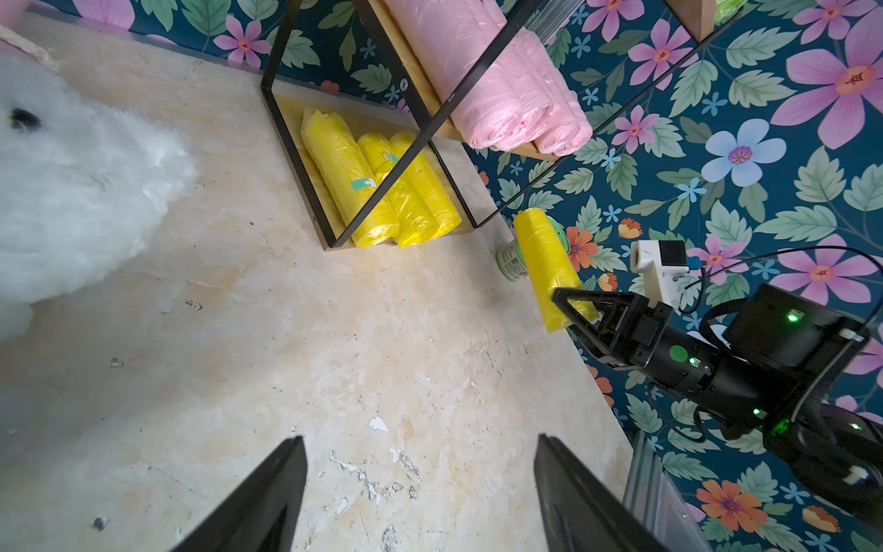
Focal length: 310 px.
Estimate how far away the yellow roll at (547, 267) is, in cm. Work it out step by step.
Real span ≈ 5.0 cm
Opposite edges: (528, 274), (569, 260)
Apparent span = √((569 − 528)² + (274 − 260)²) = 43 px
Depth = focal length × real span ÷ apparent span = 310 × 5.0 ÷ 43 = 36.0 cm
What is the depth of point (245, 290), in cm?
26.3
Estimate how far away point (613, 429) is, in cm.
56.3
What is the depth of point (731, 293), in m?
0.524
